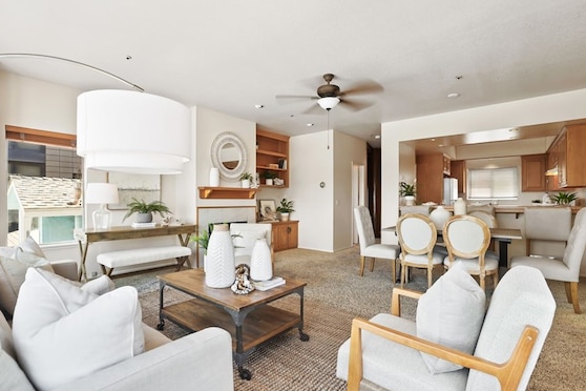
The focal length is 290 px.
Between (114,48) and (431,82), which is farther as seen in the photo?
(431,82)

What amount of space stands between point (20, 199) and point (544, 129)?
24.6 ft

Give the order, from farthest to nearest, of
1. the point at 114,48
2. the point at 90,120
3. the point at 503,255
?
the point at 503,255
the point at 114,48
the point at 90,120

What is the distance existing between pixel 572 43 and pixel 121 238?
531cm

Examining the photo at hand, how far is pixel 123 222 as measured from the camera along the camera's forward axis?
4.30m

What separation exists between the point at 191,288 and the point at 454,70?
3.64m

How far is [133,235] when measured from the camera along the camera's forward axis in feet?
12.4

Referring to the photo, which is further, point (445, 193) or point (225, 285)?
point (445, 193)

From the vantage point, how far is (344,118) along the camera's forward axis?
18.0 feet

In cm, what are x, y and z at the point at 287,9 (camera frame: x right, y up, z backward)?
(-5, 146, -237)

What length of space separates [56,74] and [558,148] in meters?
7.65

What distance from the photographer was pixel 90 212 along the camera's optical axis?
13.1 ft

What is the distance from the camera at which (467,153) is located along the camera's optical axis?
26.0 feet

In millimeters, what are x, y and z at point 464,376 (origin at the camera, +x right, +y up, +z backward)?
(708, -753, -1242)

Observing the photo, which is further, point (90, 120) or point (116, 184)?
point (116, 184)

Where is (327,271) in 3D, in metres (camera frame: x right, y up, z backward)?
(0.52, -1.19, -4.59)

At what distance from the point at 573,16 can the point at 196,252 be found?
16.6ft

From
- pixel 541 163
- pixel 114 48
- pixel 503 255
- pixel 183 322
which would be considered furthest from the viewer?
pixel 541 163

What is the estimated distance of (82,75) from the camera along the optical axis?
3.48 meters

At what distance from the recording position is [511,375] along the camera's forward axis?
1009mm

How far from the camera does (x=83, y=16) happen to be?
7.73 ft

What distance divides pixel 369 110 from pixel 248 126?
222 centimetres

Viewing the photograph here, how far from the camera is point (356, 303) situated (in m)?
3.19
